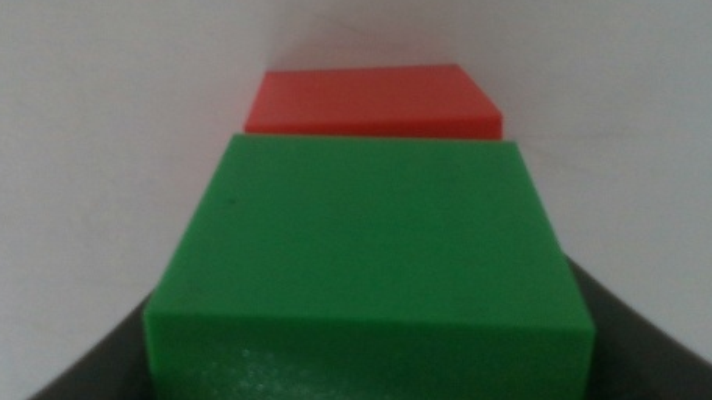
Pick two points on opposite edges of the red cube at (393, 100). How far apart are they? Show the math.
True span ≈ 5.5 cm
Edge pixels: (255, 97), (493, 103)
Span in pixels = sqrt((493 - 255)^2 + (103 - 97)^2) = 238 px
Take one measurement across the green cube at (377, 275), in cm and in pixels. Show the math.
True span ≈ 5.3 cm
Edge pixels: (164, 275), (572, 275)
Span in pixels = 572 - 164 = 408 px
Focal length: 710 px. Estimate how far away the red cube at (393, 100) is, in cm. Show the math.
Depth = focal length * true span / span in pixels = 710 * 5.5 / 238 = 16.4 cm
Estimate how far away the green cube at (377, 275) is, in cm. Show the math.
Depth = focal length * true span / span in pixels = 710 * 5.3 / 408 = 9.2 cm
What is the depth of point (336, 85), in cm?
16.7
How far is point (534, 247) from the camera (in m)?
0.100
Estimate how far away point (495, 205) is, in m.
0.111
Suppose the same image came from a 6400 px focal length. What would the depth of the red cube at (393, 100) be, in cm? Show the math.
Depth = focal length * true span / span in pixels = 6400 * 5.5 / 238 = 147.9 cm
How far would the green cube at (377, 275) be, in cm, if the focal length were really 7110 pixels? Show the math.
Depth = focal length * true span / span in pixels = 7110 * 5.3 / 408 = 92.4 cm
